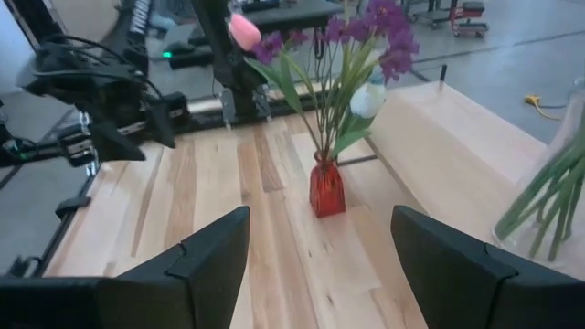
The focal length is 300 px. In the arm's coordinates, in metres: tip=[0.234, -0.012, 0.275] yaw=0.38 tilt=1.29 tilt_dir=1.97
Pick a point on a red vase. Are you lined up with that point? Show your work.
Red vase: at (325, 190)
Spot straight below the gripper: below the image
Offset right in the image ≈ 0.027 m
Offset up in the image ≈ 0.286 m
Image right, in the arm's axes = (cos(yaw), sin(yaw)) = (cos(0.38), sin(0.38)) = (0.929, 0.371)
Image up, in the arm's axes = (-sin(yaw), cos(yaw)) = (-0.371, 0.929)
Move = offset right × image right + offset up × image up = 0.027 × (0.929, 0.371) + 0.286 × (-0.371, 0.929) = (-0.081, 0.276) m
Goal = tip + move = (0.234, -0.012) + (-0.081, 0.276) = (0.153, 0.264) m
Distance to move = √((-0.081)² + 0.276²) = 0.288 m
Lined up (within 0.02 m)? 0.288 ≥ 0.02, so no
